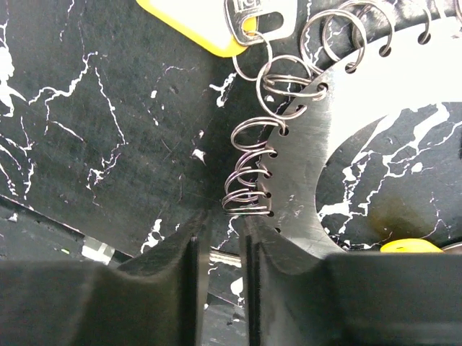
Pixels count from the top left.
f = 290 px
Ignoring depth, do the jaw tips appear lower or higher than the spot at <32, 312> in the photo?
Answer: Higher.
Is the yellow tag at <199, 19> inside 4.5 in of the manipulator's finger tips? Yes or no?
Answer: Yes.
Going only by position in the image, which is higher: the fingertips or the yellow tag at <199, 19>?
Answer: The yellow tag at <199, 19>.
